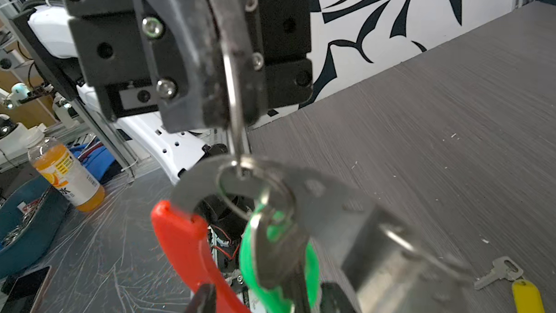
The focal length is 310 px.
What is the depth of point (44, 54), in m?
0.42
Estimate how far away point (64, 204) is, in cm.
71.1
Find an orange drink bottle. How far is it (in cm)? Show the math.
Pixel: (64, 173)
Opposite edges: (38, 146), (98, 206)
Apparent span = sqrt((98 - 38)**2 + (206 - 146)**2) = 85 px
Actual span ~ 17.1 cm
Depth = focal length * actual span / apparent span = 310 * 17.1 / 85 = 62.4 cm
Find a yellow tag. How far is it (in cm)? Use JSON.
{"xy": [529, 308], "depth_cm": 30.2}
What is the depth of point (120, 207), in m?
0.66
